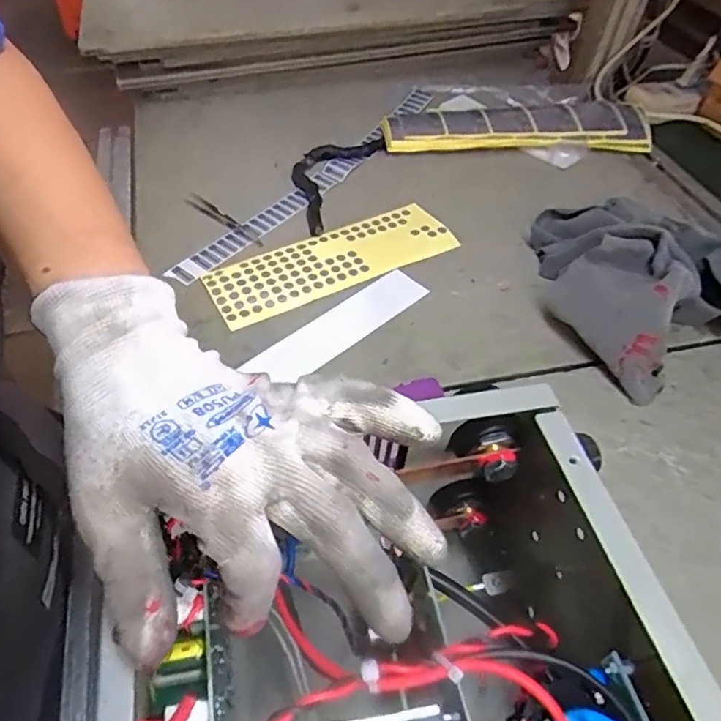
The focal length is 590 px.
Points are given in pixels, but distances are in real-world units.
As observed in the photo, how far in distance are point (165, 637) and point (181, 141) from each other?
693 millimetres

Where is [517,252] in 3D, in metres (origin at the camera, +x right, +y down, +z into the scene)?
(0.162, -0.113, 0.620)

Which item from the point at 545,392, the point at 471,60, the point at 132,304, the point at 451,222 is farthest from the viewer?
the point at 471,60

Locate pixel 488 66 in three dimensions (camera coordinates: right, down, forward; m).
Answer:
(0.187, -0.435, 0.862)

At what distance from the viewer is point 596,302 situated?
0.530 m

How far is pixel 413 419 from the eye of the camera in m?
0.254

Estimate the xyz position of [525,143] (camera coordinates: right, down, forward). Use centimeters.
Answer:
(20.0, -26.7, 72.6)

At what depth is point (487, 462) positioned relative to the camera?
0.321 metres

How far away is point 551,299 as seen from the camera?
555 mm

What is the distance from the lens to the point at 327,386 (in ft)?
0.827

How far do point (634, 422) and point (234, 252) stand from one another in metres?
0.397

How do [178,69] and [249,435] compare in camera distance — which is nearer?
[249,435]

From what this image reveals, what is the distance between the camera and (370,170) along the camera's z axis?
688 mm

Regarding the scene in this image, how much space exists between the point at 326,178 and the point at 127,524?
537 mm

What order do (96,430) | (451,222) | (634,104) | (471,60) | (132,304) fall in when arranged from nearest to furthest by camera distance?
(96,430), (132,304), (451,222), (634,104), (471,60)

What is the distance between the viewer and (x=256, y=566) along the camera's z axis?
8.39 inches

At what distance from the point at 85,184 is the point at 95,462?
149 mm

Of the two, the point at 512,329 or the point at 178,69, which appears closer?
the point at 512,329

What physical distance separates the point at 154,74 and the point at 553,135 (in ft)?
1.690

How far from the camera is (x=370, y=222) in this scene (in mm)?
626

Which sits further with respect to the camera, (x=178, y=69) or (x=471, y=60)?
(x=471, y=60)

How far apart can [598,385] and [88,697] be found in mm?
436

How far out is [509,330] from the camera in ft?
1.796
